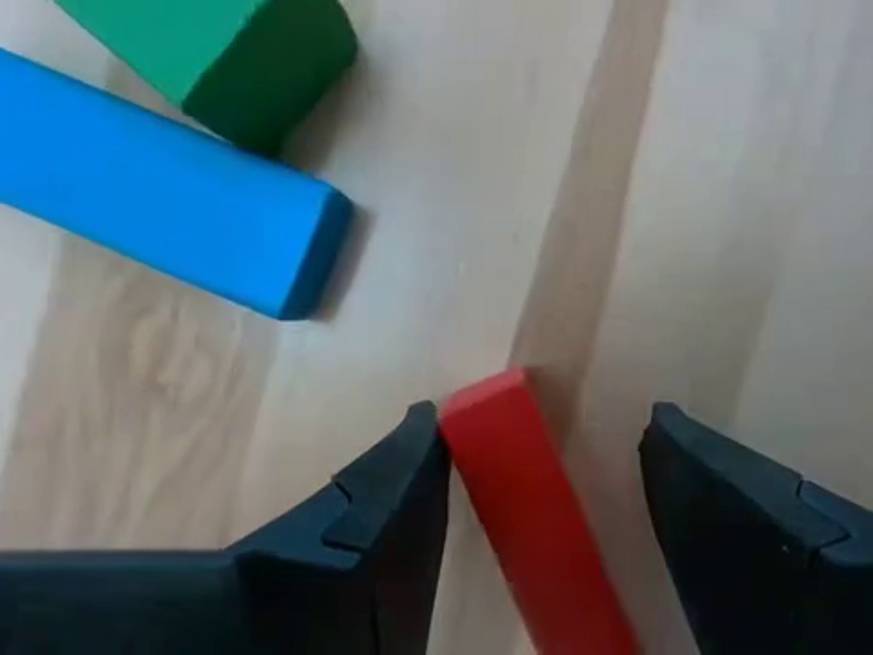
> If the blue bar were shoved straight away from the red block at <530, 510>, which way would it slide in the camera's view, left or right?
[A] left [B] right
[A]
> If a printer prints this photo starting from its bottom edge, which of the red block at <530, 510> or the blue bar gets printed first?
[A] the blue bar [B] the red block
[B]
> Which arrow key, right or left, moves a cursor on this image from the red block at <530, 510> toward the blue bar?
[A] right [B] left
[B]
